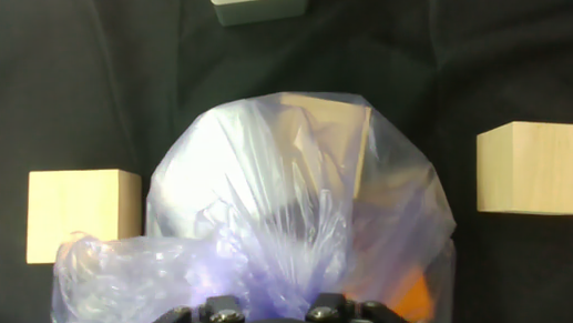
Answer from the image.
Prompt: Looking at this photo, is pixel (453, 111) or pixel (92, 218) farther from where the picture was taken?
[A] pixel (92, 218)
[B] pixel (453, 111)
Response: [B]

Prompt: What's the depth to pixel (527, 6)?
[A] 73 millimeters
[B] 403 millimeters
[C] 129 millimeters
[D] 228 millimeters
Response: [B]

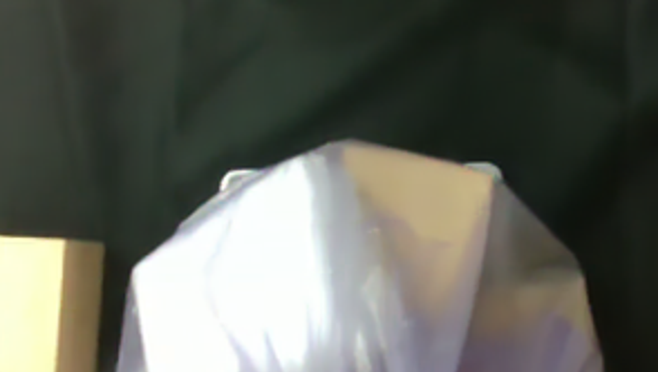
Prompt: Looking at this photo, is pixel (280, 308) or pixel (173, 175) farther from where the picture was taken?
[A] pixel (173, 175)
[B] pixel (280, 308)
Response: [A]

Prompt: What's the depth to pixel (70, 104)?
[A] 695 millimeters
[B] 465 millimeters
[C] 1039 millimeters
[D] 311 millimeters
Response: [B]

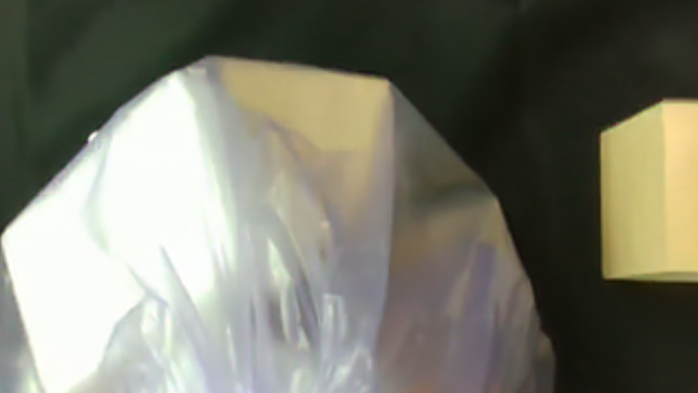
Prompt: Looking at this photo, is pixel (5, 69) or pixel (294, 365) farther from where the picture was taken?
[A] pixel (294, 365)
[B] pixel (5, 69)
Response: [B]

Prompt: What's the depth to pixel (544, 149)?
[A] 424 millimeters
[B] 3188 millimeters
[C] 1627 millimeters
[D] 830 millimeters
Response: [A]

